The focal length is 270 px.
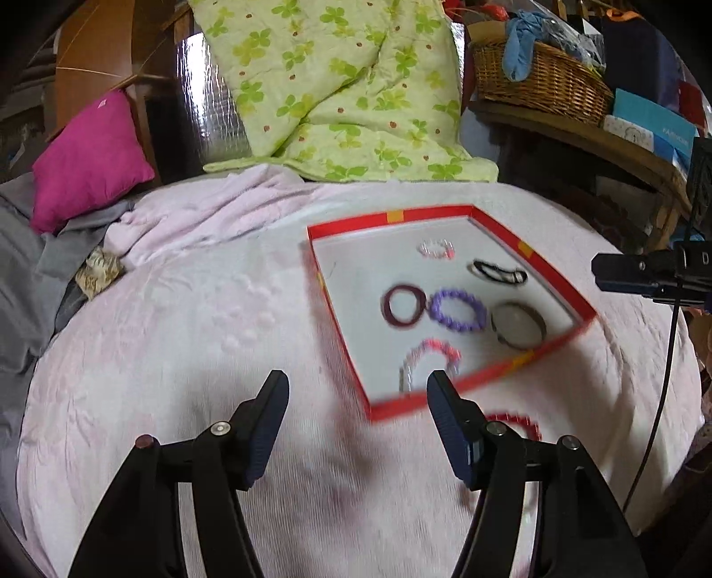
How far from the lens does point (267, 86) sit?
598 millimetres

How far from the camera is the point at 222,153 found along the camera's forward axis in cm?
76.2

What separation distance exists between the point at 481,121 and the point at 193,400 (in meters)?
1.233

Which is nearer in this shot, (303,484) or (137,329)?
(303,484)

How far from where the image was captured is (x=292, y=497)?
141 millimetres

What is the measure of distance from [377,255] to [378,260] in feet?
0.034

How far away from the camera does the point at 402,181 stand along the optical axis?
58.7 cm

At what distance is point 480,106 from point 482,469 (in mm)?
1107

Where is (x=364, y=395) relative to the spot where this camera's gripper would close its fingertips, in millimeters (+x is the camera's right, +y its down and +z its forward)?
(6, 24, 40)

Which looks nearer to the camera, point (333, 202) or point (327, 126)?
point (333, 202)

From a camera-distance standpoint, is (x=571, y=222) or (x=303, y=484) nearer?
(x=303, y=484)

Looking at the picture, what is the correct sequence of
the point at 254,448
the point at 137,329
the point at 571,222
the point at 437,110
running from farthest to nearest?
the point at 437,110 > the point at 571,222 > the point at 137,329 > the point at 254,448

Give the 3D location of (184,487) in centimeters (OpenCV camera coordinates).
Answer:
(-12.4, 13.3, 13.5)

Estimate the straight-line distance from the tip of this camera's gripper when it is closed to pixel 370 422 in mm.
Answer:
70

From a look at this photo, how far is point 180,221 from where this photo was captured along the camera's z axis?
0.414m

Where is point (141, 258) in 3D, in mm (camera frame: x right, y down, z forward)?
(-421, -93, 411)

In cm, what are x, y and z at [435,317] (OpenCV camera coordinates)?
(7.4, 1.1, 24.6)

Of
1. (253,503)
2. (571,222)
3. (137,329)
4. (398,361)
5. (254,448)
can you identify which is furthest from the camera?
(571,222)

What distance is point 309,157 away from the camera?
68.4 cm

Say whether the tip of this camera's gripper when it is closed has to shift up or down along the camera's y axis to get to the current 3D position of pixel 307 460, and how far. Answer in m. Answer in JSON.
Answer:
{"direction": "down", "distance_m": 0.070}

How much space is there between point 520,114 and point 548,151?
15.26 inches

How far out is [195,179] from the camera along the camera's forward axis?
527 millimetres

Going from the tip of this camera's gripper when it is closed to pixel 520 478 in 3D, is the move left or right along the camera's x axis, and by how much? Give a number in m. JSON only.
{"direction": "right", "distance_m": 0.043}

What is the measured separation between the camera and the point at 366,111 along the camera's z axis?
668 mm

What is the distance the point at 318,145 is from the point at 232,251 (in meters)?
0.497

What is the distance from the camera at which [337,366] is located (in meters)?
0.223

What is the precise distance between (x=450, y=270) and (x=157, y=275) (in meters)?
0.427
